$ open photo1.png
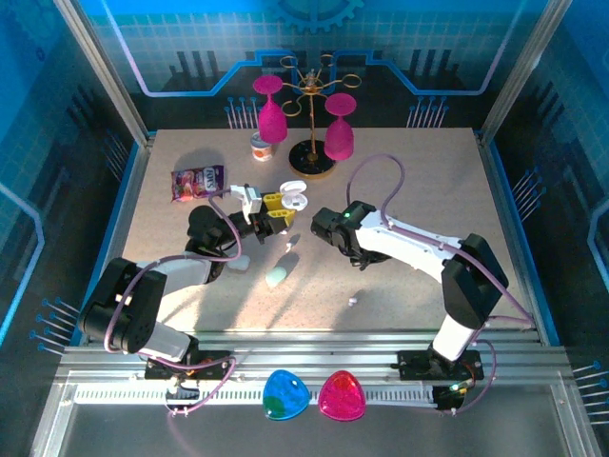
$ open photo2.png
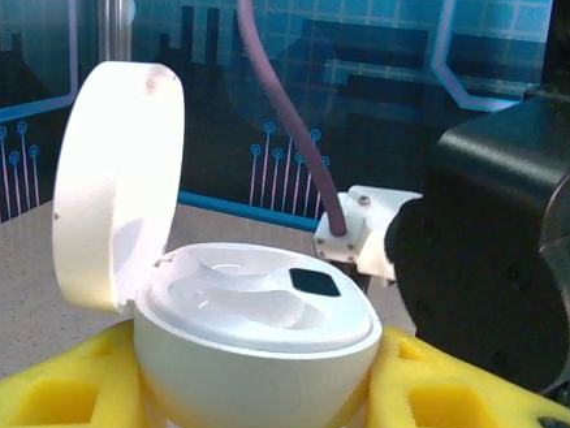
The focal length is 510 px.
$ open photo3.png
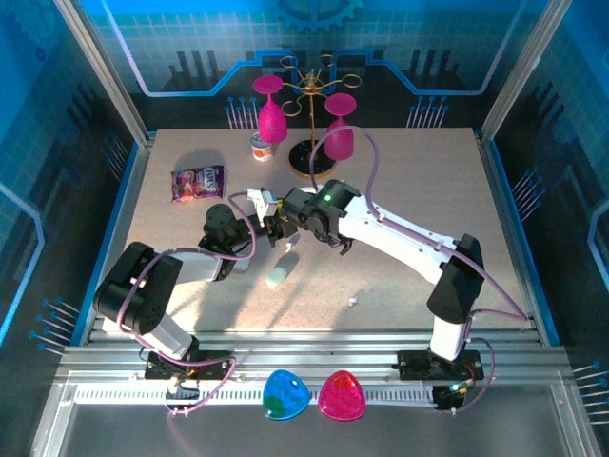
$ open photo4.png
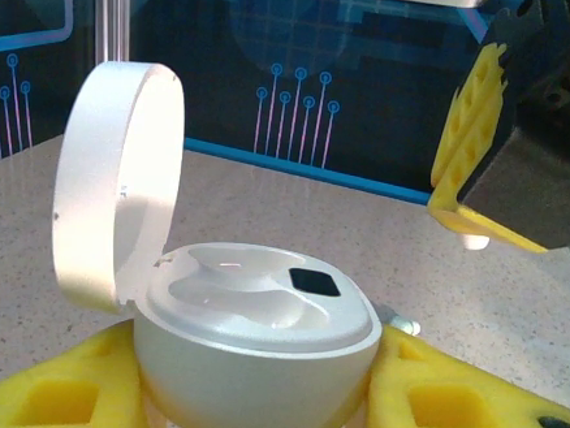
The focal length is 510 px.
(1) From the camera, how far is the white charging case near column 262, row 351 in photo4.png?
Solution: 6.6 centimeters.
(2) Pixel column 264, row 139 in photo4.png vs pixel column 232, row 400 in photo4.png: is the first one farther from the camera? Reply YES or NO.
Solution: YES.
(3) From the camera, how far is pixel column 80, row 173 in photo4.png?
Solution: 6.0 centimeters.
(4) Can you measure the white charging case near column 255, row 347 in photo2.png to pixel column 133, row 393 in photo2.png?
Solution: 1.7 centimeters.
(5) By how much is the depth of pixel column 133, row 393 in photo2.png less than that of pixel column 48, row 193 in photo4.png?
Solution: 50.5 centimeters.
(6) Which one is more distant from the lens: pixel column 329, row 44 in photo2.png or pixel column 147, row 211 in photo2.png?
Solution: Pixel column 329, row 44 in photo2.png.
